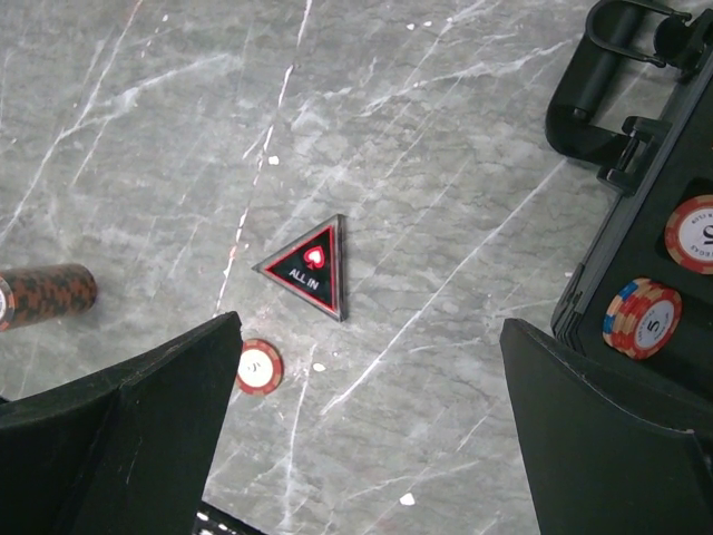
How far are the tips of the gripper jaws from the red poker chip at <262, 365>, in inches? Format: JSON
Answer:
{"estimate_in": 8.3}
